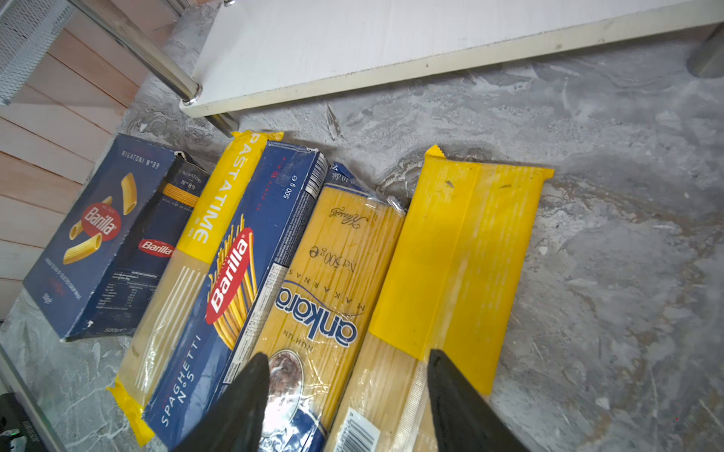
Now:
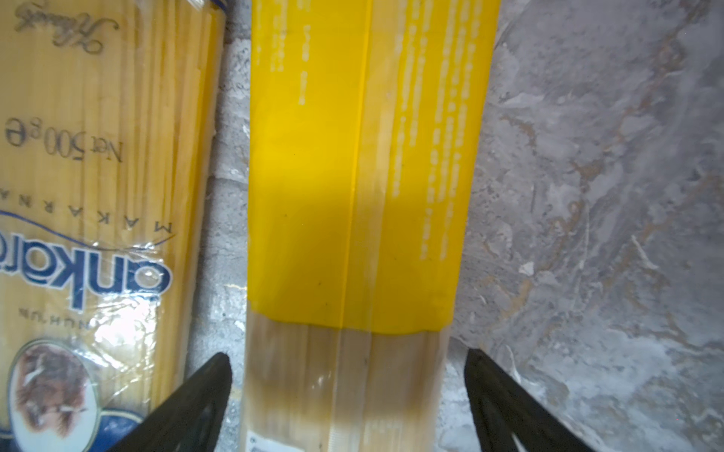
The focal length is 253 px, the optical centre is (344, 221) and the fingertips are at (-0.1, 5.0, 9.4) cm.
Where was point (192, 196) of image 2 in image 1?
[375, 294]
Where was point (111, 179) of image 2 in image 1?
[345, 278]
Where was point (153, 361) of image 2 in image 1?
[332, 384]
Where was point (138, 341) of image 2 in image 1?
[330, 368]
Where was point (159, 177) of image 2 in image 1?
[365, 282]
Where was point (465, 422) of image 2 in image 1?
out of view
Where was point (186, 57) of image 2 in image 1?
[390, 232]
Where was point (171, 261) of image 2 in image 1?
[358, 326]
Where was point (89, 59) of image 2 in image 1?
[352, 230]
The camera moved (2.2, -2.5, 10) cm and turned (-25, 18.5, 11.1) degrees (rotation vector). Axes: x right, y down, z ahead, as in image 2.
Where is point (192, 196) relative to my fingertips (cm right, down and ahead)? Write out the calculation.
Same point in image 1: (375, 294)
Lens distortion: small
With the camera's turn undone = (375, 294) rotated by (25, -18.5, -11.1) degrees = (294, 182)
Disparity in x = 294 - 192 = 102 px
Pixels from centre = 294 - 344 = -50 px
Depth = (focal length · move right - pixels from centre · move ahead) / disparity = (253 · 2.2 - (-50) · 10) / 102 = (556.6 - (-500)) / 102 = 1056.6 / 102 = 10.4 cm
Right of the camera = (x - centre x) · depth / focal length = (192 - 344) · 10.4 / 253 = -6.2 cm
Down from the camera = (y - centre y) · depth / focal length = (196 - 221) · 10.4 / 253 = -1.0 cm
From the fingertips = (right, down, depth) - fingertips = (-6.2, -1.0, 10.4) - (-0.1, 5.0, 9.4) = (-6.1, -6.0, 1.0) cm
Is that point where the fingertips would close? no
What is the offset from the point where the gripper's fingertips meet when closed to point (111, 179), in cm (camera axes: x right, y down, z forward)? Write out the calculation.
Same point in image 1: (345, 278)
Lens distortion: small
With the camera's turn undone = (345, 278) rotated by (25, -18.5, -11.1) degrees = (260, 173)
Disparity in x = 260 - 111 = 149 px
Pixels from centre = 260 - 344 = -84 px
Depth = (focal length · move right - pixels from centre · move ahead) / disparity = (253 · 2.2 - (-84) · 10) / 149 = (556.6 - (-840)) / 149 = 1396.6 / 149 = 9.4 cm
Right of the camera = (x - centre x) · depth / focal length = (111 - 344) · 9.4 / 253 = -8.7 cm
Down from the camera = (y - centre y) · depth / focal length = (179 - 221) · 9.4 / 253 = -1.6 cm
From the fingertips = (right, down, depth) - fingertips = (-8.7, -1.6, 9.4) - (-0.1, 5.0, 9.4) = (-8.6, -6.6, 0.0) cm
Is that point where the fingertips would close? no
